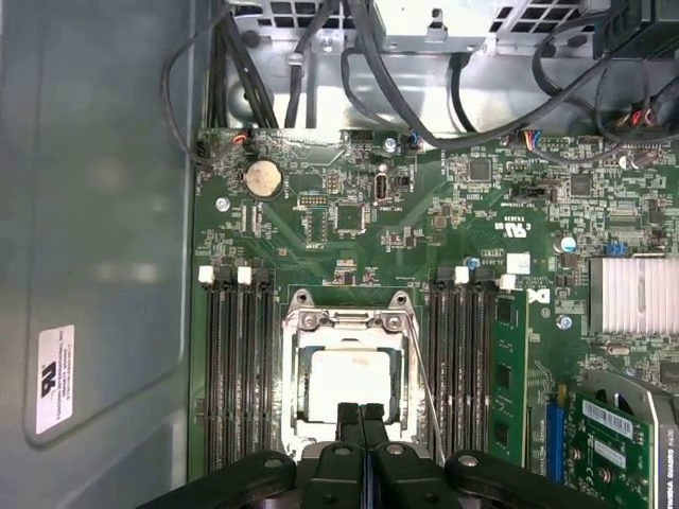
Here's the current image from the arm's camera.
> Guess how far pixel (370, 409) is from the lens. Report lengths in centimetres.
15.1 cm
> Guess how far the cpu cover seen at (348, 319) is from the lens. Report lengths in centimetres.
23.1 cm
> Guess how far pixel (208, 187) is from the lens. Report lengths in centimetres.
24.0 cm
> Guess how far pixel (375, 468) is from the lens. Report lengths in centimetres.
11.1 cm
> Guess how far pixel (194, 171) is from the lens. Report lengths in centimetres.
24.0 cm
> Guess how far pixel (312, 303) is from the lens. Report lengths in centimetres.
23.6 cm
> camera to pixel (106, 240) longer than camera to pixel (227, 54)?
no
